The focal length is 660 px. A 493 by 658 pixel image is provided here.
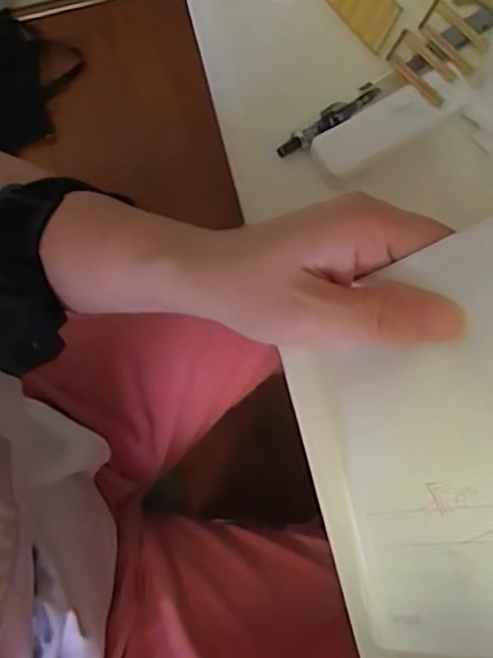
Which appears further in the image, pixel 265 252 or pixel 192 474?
pixel 192 474

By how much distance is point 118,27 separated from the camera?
1.194 metres

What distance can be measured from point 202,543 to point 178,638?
7.4cm

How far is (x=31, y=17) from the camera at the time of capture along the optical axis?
3.823ft

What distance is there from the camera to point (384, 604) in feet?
0.790

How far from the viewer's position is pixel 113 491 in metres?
0.562

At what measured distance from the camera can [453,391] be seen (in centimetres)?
22.8

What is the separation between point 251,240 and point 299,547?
408 millimetres

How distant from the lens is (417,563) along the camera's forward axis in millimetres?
234

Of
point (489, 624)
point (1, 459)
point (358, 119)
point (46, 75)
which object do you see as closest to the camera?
point (489, 624)

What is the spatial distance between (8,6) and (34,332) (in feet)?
3.462

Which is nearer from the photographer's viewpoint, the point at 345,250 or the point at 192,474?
the point at 345,250

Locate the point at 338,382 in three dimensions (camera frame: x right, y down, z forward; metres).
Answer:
(0.037, 0.021, 0.262)

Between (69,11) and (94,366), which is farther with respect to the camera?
(69,11)

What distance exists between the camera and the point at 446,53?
0.306 m

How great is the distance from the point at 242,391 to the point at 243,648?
205 mm

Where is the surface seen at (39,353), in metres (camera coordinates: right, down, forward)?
(-0.098, 0.011, 0.315)

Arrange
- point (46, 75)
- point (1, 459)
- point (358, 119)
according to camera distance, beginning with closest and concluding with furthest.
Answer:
point (358, 119)
point (1, 459)
point (46, 75)

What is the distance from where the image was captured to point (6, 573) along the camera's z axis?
37.0 cm

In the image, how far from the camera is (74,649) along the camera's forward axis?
453mm

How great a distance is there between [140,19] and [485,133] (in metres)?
1.067

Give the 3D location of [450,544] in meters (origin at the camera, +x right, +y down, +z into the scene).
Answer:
(0.069, 0.073, 0.227)

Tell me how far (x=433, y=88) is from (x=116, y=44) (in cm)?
106.9
